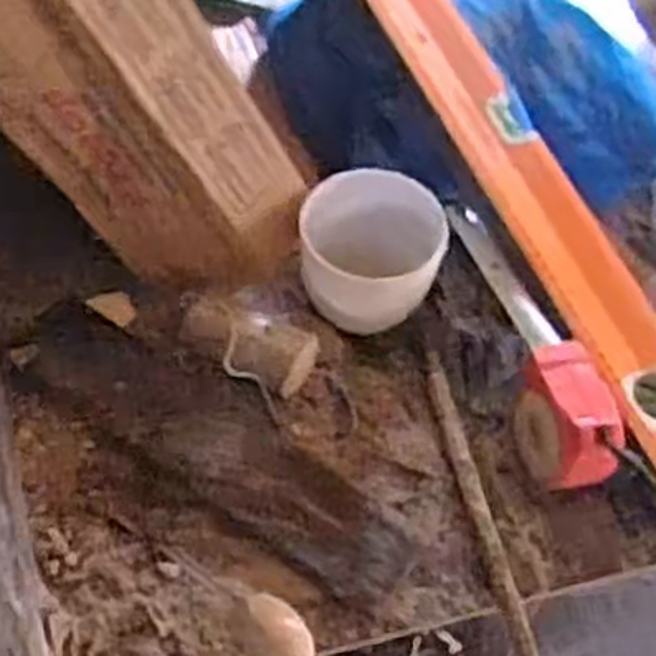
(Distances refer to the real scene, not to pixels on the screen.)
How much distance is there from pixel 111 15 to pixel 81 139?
88mm

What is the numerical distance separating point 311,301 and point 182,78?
196 mm

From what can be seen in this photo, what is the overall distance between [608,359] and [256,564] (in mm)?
262

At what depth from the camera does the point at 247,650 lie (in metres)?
0.638

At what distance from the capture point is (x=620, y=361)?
0.729m

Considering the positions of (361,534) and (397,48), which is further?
(397,48)

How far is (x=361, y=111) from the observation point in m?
0.845

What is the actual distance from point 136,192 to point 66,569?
0.236 m

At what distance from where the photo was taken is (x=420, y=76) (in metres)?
0.811

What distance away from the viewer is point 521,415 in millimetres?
733

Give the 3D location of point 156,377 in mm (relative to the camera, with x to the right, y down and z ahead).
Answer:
(-116, 34, 740)

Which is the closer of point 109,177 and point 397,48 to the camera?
point 109,177

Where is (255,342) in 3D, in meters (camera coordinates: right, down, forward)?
(-0.048, 0.010, 0.723)

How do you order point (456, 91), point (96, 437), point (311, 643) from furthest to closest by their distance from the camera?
point (456, 91) > point (96, 437) > point (311, 643)

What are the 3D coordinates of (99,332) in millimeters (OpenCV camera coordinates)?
(-157, 3, 753)

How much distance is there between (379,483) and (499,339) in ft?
0.499

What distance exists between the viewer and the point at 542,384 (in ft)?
2.276

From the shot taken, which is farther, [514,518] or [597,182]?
[597,182]

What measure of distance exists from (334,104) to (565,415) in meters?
0.318

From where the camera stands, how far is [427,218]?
746 millimetres

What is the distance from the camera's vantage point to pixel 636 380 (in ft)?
2.382

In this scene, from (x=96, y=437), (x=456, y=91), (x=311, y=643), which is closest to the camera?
(x=311, y=643)

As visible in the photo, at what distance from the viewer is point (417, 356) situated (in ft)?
2.539
